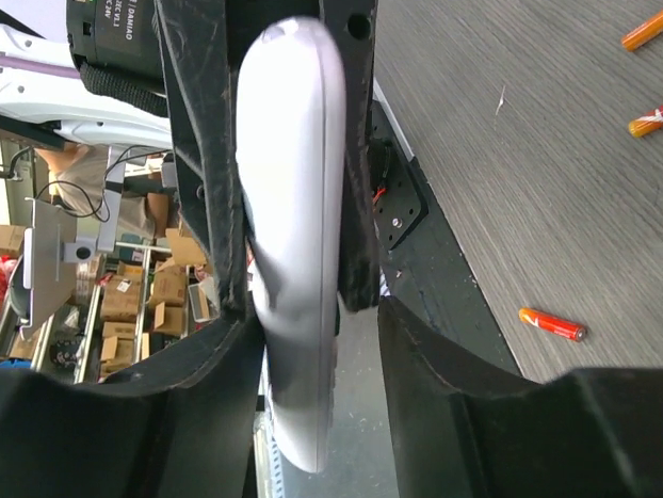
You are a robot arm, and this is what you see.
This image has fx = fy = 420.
What's the distance to pixel (313, 217) from the camera position in inches?
3.2
Which has more distance from the camera: pixel (74, 90) or pixel (209, 461)?
pixel (74, 90)
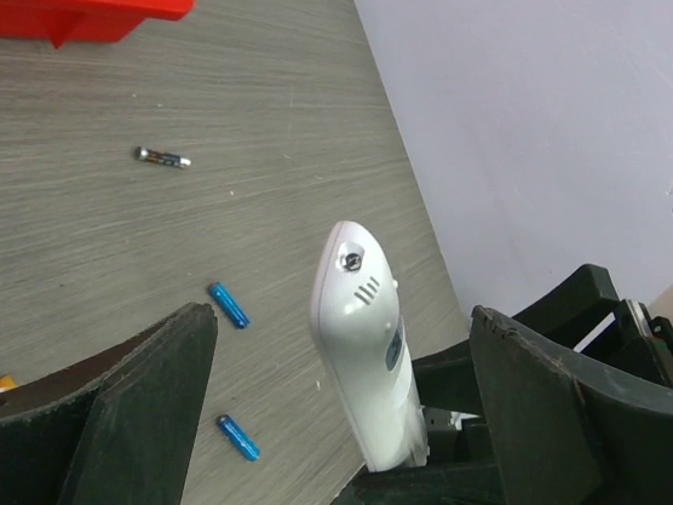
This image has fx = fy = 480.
What's the distance to pixel (638, 256) from the camera position in inches?
24.5
Which has more distance from the camera: pixel (628, 171) or pixel (419, 168)?
pixel (419, 168)
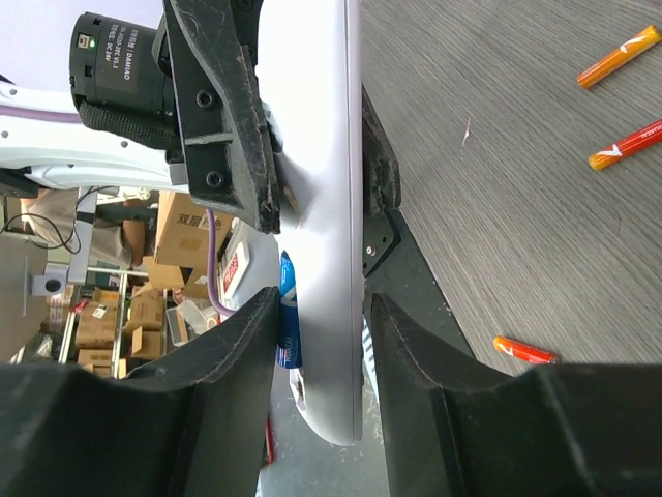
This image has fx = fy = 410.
What's the distance to pixel (205, 261) from the camera position in inches?
39.7
Which has more distance from the camera: pixel (112, 294) or pixel (222, 195)?
pixel (112, 294)
